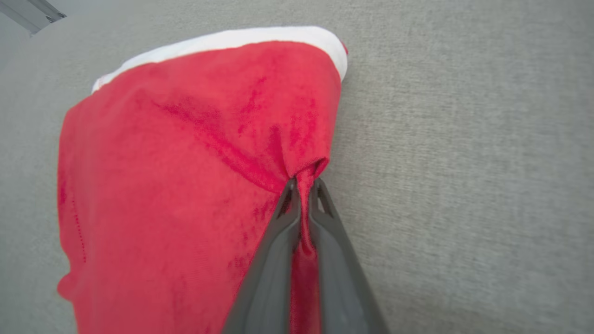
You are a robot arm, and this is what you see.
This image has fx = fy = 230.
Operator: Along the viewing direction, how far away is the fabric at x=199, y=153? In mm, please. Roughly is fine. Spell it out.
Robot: One hundred twenty-three millimetres
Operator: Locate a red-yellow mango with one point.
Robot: Not found
